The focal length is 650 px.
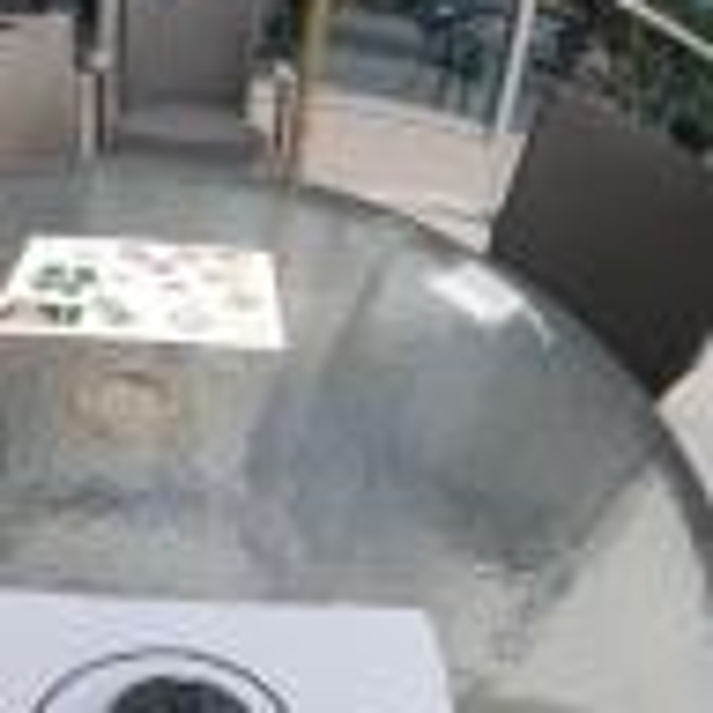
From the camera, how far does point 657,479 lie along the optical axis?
1.523ft

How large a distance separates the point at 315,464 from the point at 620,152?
1015 millimetres

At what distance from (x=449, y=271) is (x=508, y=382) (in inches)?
6.70

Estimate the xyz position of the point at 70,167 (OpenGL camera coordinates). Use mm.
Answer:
(-308, 229, -673)

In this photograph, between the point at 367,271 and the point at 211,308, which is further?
the point at 367,271

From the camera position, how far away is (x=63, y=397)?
0.368 meters

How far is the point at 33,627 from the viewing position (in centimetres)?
24.1

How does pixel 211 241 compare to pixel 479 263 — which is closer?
pixel 211 241

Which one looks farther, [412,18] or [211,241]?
[412,18]

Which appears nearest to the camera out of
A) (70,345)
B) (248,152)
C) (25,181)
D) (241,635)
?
(241,635)

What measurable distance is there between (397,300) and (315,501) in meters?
0.252

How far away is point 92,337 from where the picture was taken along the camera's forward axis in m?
0.422

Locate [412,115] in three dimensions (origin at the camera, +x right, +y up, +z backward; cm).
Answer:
(31.1, 112.0, -287.5)

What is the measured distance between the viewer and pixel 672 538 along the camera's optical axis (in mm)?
413

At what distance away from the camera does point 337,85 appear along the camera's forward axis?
2.888 meters

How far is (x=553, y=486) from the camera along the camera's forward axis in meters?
0.418

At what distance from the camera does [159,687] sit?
0.217 metres

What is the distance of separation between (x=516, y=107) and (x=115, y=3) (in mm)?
1858

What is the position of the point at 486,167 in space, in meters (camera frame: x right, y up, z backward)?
(0.657, 0.912, -2.988)

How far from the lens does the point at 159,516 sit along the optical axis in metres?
0.314

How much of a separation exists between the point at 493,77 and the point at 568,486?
2901 mm

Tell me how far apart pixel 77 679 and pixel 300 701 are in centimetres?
9.7

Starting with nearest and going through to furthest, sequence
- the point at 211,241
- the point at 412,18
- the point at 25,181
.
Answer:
1. the point at 211,241
2. the point at 25,181
3. the point at 412,18
